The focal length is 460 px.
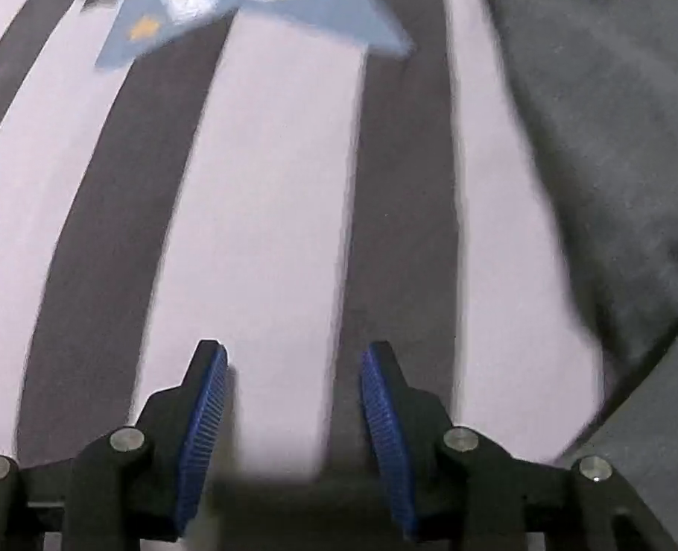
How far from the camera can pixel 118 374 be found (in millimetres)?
129

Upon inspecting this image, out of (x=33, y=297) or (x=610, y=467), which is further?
(x=33, y=297)

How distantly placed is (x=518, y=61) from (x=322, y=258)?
12.8 centimetres

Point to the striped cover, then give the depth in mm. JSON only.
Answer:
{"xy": [83, 189], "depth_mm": 149}

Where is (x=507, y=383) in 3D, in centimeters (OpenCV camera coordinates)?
(5.5, 3.6, 14.0)

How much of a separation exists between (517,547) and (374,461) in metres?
0.07

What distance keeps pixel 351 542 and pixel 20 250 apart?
150mm

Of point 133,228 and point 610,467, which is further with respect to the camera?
point 133,228

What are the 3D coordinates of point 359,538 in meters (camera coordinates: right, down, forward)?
(0.008, 0.078, 0.120)

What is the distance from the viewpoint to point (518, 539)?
59mm

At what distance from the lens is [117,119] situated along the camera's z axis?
0.16 m

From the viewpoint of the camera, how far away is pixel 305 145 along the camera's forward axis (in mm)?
161

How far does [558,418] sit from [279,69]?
16.8cm

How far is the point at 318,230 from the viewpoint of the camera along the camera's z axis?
0.493ft

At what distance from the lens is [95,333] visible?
133 millimetres

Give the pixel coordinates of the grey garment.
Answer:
(642, 78)

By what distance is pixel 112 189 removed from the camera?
15.0cm

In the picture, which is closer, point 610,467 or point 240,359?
point 610,467

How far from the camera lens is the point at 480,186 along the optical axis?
0.16 m
